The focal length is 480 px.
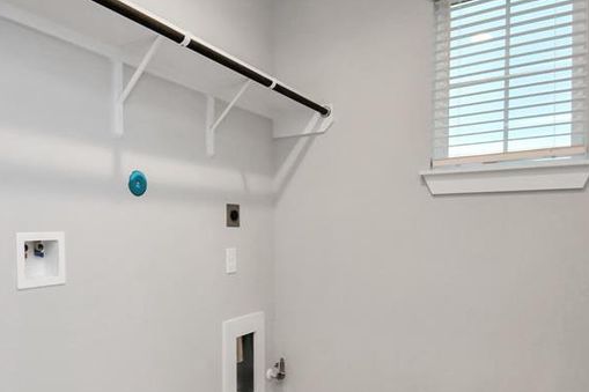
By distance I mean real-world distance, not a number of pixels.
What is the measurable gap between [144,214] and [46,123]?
20.4 inches

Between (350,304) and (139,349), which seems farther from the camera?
(350,304)

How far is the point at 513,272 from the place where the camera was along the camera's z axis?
229 cm

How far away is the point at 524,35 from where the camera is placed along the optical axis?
2.34 m

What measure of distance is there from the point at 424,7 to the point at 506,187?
94 cm

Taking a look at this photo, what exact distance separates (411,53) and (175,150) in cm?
126

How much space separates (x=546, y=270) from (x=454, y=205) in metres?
0.45

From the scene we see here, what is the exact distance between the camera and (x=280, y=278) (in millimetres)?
2763

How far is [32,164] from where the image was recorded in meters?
1.39

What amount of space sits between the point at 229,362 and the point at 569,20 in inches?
81.6

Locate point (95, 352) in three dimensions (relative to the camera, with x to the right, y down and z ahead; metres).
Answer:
(-0.69, 0.55, 1.56)

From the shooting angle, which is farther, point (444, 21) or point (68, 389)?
point (444, 21)

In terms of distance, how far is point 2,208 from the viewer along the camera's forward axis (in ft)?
4.23

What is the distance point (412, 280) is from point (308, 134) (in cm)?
93

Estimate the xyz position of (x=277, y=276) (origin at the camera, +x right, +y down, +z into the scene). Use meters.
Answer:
(-0.11, 0.47, 2.77)

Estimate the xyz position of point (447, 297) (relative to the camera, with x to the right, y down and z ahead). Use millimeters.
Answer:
(690, 484, 2395)

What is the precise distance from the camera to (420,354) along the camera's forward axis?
2424 millimetres

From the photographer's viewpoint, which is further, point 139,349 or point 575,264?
point 575,264

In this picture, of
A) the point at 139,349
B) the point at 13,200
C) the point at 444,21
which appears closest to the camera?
the point at 13,200

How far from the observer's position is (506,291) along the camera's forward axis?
2298mm

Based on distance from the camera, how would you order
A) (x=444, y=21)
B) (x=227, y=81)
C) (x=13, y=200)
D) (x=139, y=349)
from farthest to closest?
(x=444, y=21), (x=227, y=81), (x=139, y=349), (x=13, y=200)

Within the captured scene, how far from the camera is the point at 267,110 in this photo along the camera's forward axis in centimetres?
264

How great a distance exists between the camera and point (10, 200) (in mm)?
1314
